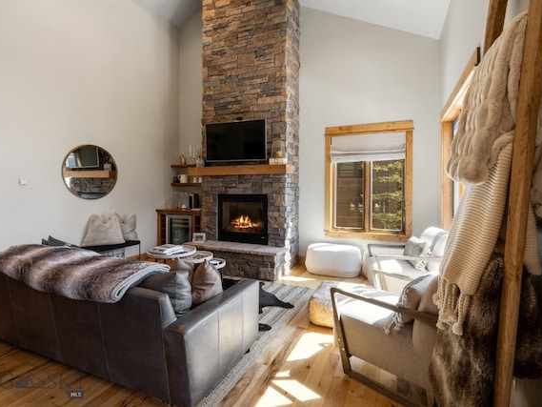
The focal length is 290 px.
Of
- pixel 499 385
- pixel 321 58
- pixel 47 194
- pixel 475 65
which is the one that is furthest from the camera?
pixel 321 58

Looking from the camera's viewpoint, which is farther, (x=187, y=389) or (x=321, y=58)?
(x=321, y=58)

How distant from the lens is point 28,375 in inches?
78.1

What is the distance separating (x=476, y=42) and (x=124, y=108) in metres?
4.88

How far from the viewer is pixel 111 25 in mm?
4662

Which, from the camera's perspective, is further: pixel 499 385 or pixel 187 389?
pixel 187 389

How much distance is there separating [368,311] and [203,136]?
3.94m

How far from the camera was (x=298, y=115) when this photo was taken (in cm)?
485

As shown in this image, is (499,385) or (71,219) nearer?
(499,385)

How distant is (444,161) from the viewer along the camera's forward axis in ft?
12.8

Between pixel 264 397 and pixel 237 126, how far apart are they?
3694 millimetres

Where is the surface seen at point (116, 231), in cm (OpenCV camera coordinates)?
(-240, 43, 457)

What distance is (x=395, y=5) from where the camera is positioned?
3.69 meters

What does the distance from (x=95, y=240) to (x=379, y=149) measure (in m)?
4.49

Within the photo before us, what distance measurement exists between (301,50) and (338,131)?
4.97 feet

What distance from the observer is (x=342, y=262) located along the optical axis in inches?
162

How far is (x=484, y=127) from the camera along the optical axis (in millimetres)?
1000

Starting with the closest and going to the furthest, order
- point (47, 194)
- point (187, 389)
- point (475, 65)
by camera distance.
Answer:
point (187, 389)
point (475, 65)
point (47, 194)

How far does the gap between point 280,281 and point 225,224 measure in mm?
1403

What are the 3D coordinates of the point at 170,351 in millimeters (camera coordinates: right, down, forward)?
(-523, 774, 1534)

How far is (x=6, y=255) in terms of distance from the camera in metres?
2.10

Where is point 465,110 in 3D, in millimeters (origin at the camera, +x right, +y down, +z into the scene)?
(825, -396, 1216)

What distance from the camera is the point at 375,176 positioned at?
457 centimetres
